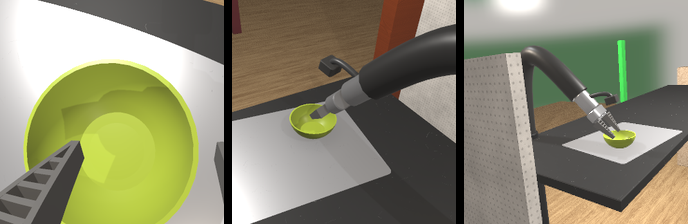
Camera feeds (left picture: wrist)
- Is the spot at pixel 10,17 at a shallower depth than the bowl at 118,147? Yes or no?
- No.
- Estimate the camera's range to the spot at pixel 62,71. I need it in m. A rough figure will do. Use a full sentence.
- The distance between the lens and the spot at pixel 62,71 is 0.19m.
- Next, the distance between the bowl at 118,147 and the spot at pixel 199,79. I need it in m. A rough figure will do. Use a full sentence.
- Measured in 3D, the distance from the bowl at 118,147 to the spot at pixel 199,79 is 0.08m.
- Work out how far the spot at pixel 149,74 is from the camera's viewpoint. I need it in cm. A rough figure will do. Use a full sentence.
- From where the picture was taken, the spot at pixel 149,74 is about 12cm away.
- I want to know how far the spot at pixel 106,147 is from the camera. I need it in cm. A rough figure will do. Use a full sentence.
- Relative to the camera, the spot at pixel 106,147 sits at a depth of 15cm.
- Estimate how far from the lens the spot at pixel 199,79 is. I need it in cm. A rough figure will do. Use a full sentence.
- In this image, the depth of the spot at pixel 199,79 is roughly 15cm.
